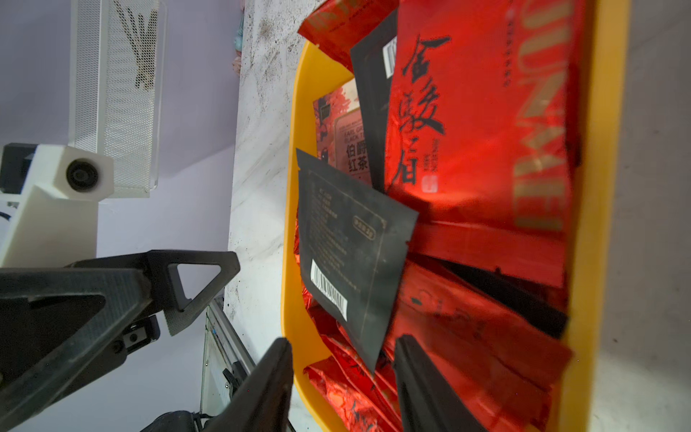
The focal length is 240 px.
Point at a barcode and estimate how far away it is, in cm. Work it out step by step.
Location: (320, 281)
Edge pixels: (311, 268), (346, 311)
Span in the image = sqrt((346 - 311)**2 + (311 - 268)**2) = 55 px
Actual span ~ 3.4 cm
Distance = focal length * actual span / span in the image = 240 * 3.4 / 55 = 14.8 cm
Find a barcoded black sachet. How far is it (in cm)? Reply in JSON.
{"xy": [356, 227], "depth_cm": 10.8}
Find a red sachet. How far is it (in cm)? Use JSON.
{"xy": [476, 168], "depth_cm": 7.4}
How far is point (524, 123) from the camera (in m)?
0.07
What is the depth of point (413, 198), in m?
0.09
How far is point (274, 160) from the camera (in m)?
0.35
